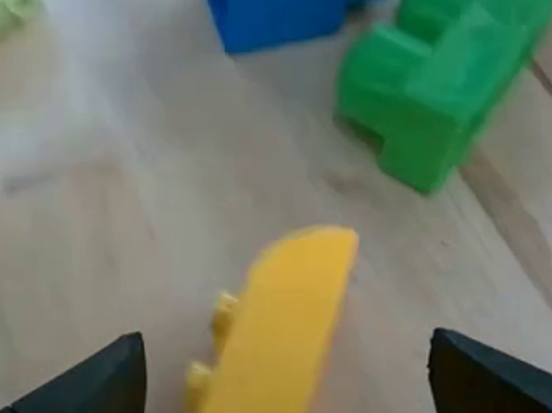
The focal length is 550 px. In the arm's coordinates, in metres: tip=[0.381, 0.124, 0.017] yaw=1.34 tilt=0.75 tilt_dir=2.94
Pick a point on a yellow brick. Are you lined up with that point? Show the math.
Yellow brick: pixel (267, 383)
Going straight down, the gripper lands at: (303, 363)
Offset right in the picture ≈ -0.007 m
Offset up in the picture ≈ -0.005 m
Picture right, in the arm's axes = (cos(yaw), sin(yaw)) = (cos(1.34), sin(1.34)) = (0.229, 0.973)
Picture up, in the arm's axes = (-sin(yaw), cos(yaw)) = (-0.973, 0.229)
Move = offset right × picture right + offset up × picture up = -0.007 × (0.229, 0.973) + (-0.005) × (-0.973, 0.229) = (0.003, -0.008) m
New position = tip + move = (0.381, 0.124) + (0.003, -0.008) = (0.384, 0.116) m
Distance to move = √(0.003² + (-0.008)²) = 0.009 m
Lined up (within 0.02 m)? 0.009 < 0.02, so yes
